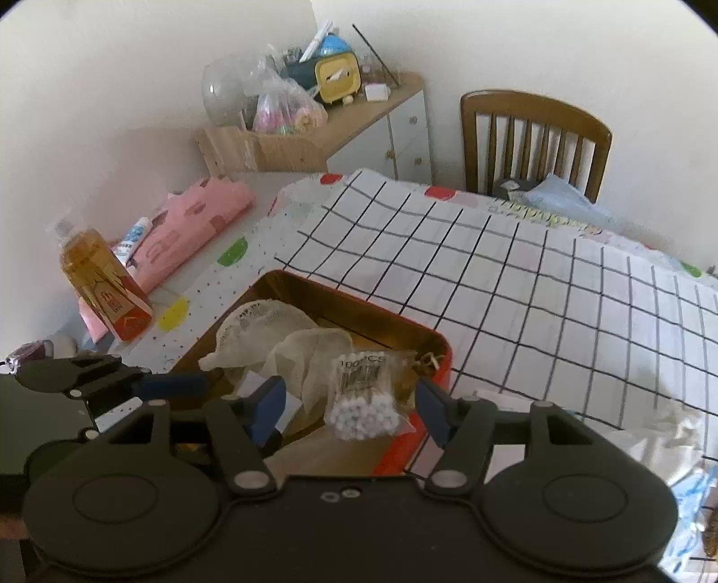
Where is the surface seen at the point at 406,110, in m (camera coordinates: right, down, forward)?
(0.152, -0.539, 0.801)

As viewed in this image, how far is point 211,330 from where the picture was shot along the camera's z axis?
26.9 cm

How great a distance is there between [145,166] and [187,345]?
49.6 cm

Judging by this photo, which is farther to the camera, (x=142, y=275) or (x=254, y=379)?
(x=142, y=275)

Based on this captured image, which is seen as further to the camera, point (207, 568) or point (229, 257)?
point (229, 257)

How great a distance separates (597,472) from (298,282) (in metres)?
0.268

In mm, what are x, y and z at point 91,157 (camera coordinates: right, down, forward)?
(-517, -296, 464)

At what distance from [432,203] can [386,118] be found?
0.432 meters

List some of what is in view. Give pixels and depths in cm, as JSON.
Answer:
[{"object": "swab pack", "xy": [363, 393], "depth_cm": 19.4}]

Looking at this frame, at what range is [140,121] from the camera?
0.527 metres

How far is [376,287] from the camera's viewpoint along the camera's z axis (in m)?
0.350

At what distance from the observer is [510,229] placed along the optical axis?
0.370 m

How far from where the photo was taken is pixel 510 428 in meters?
0.080

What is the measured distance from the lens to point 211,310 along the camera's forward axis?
0.378m

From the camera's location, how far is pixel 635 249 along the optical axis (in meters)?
0.309

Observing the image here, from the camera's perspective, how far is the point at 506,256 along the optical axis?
0.343 meters

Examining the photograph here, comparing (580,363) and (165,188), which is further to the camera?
(165,188)

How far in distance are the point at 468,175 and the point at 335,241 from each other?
2.589ft
